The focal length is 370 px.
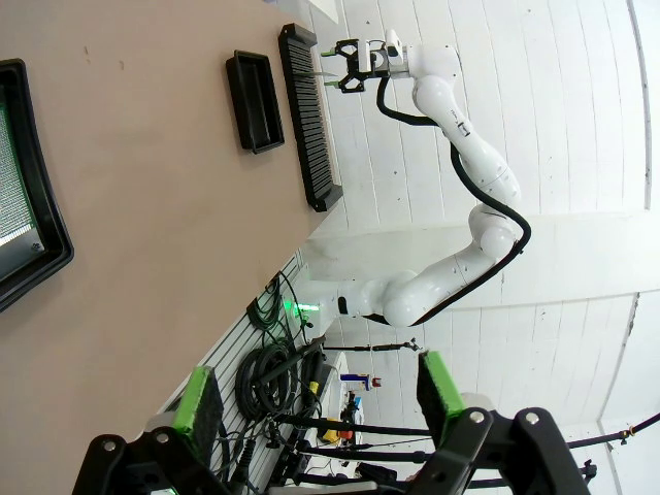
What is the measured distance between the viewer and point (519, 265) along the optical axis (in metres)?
1.978

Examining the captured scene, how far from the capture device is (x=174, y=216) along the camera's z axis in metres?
0.462

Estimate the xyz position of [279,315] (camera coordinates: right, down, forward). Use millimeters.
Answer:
(-140, 179, 1056)

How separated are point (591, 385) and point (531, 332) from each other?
0.772 m

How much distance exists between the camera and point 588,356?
6.834 feet

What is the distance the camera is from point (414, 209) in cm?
210.0

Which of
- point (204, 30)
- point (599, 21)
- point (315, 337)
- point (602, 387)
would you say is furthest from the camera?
point (602, 387)

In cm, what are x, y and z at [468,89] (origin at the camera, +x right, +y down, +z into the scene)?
(76.1, -88.9, 179.8)

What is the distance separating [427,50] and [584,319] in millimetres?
2086

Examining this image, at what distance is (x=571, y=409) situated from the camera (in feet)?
7.399

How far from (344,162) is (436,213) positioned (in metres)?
0.608

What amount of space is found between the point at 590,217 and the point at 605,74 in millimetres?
849

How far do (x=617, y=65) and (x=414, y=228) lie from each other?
5.331 feet

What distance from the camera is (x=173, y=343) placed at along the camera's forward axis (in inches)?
17.48

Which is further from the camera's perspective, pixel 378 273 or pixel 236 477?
pixel 378 273

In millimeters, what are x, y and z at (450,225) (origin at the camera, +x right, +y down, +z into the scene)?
(682, -154, 2019)

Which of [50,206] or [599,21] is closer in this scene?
[50,206]

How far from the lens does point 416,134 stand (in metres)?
1.950

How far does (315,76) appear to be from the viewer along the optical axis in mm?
977

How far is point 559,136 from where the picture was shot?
5.647 ft

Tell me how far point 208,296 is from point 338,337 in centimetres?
206.9

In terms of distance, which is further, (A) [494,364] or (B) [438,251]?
(A) [494,364]

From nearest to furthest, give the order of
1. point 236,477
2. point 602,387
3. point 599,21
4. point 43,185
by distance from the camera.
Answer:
1. point 43,185
2. point 236,477
3. point 599,21
4. point 602,387
